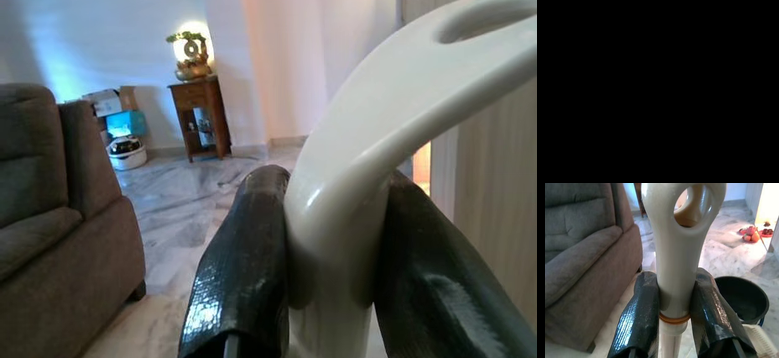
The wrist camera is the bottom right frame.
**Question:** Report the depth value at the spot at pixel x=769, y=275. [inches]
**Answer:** The camera is 43.3 inches from the spot at pixel x=769, y=275.

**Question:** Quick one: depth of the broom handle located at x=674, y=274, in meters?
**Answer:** Close to 0.070 meters.

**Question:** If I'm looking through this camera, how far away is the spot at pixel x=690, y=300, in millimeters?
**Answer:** It's about 87 millimeters away.

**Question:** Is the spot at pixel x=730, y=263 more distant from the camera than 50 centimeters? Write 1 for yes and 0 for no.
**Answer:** 1

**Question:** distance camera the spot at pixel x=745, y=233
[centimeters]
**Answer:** Somewhere near 152.5 centimeters.

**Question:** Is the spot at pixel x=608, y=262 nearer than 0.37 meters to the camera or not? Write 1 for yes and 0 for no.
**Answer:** 0

